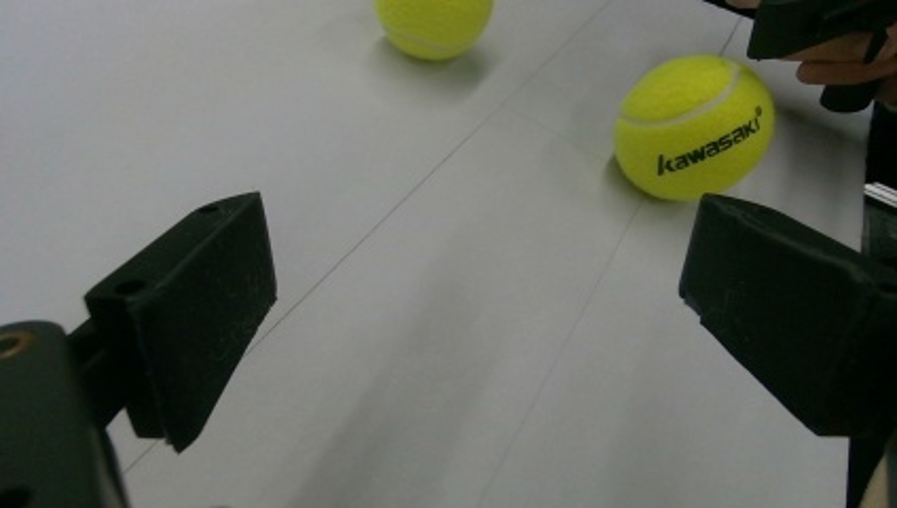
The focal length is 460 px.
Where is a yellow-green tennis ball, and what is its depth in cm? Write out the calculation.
Location: (697, 121)
Edge pixels: (694, 56), (694, 197)
Apparent size = 197 − 56 = 141 px
True size ≈ 6.2 cm
Depth = focal length × true size / apparent size = 460 × 6.2 / 141 = 20.2 cm
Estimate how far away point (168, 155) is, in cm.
20.0
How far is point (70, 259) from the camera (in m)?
0.165
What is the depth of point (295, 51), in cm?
26.1
